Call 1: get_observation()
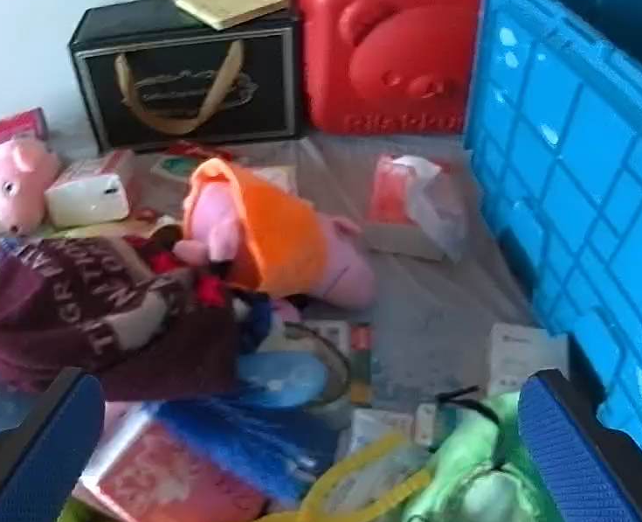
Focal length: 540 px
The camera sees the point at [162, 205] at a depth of 0.61 m.
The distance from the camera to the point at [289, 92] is 0.65 m.
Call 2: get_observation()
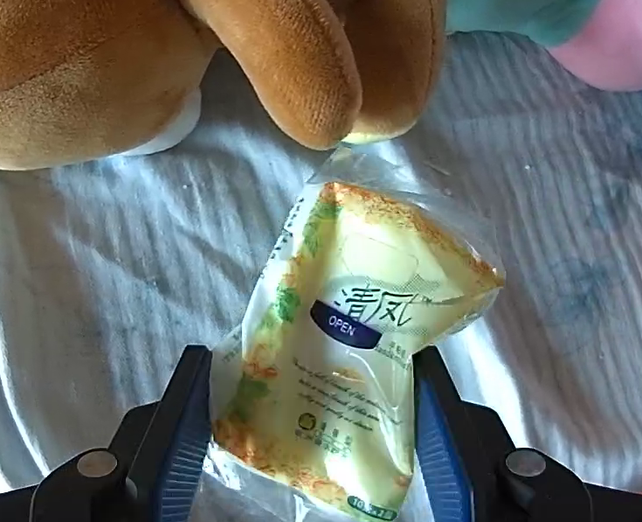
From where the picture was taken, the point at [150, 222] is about 0.19 m away.
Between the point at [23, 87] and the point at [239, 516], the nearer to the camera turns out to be the point at [23, 87].
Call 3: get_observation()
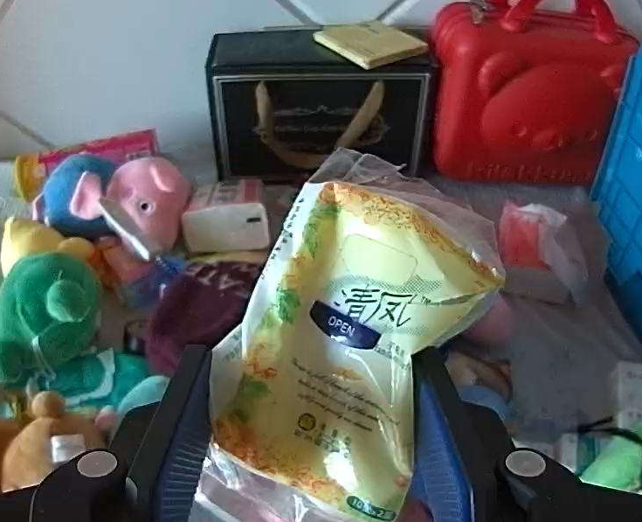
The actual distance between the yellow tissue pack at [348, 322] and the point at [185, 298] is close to 0.29 m.
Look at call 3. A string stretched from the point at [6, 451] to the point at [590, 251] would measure 0.67 m.
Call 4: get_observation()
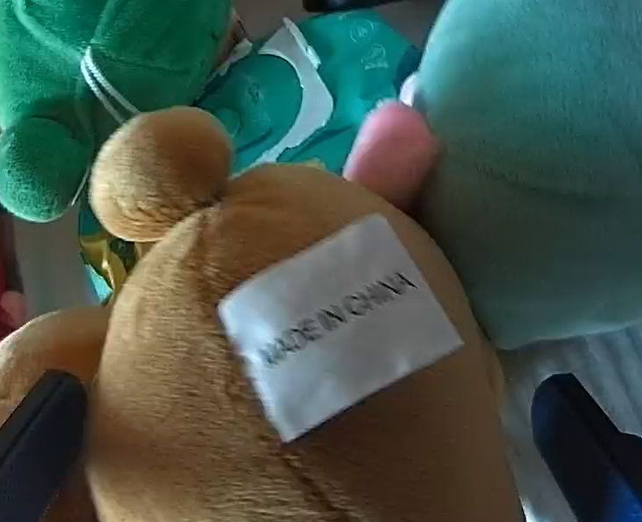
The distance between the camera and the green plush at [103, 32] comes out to 0.15 m.
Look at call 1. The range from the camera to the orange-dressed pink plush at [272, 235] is 0.42 m.
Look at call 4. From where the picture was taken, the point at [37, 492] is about 0.08 m away.
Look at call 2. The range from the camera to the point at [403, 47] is 0.13 m.
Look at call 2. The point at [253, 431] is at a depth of 0.10 m.
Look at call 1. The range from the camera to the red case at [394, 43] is 0.57 m.
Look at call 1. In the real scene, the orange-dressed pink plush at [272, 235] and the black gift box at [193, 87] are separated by 0.30 m, point to point.
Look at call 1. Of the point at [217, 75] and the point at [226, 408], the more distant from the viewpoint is the point at [217, 75].
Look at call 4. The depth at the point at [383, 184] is 0.11 m.
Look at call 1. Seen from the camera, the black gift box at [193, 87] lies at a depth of 0.62 m.
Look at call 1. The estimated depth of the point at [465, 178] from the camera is 0.63 m.
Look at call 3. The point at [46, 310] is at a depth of 0.43 m.
